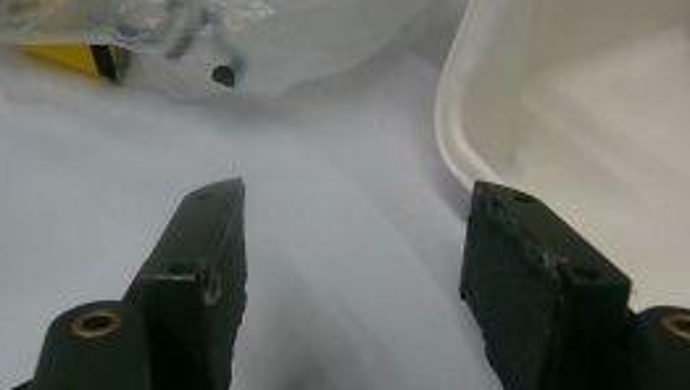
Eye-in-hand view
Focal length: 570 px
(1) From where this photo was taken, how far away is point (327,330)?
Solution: In this image, the depth of point (327,330) is roughly 5 inches.
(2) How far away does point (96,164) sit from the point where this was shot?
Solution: Looking through the camera, point (96,164) is about 7 inches away.
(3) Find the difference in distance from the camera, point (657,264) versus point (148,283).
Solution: The extra depth of point (657,264) over point (148,283) is 3 inches.
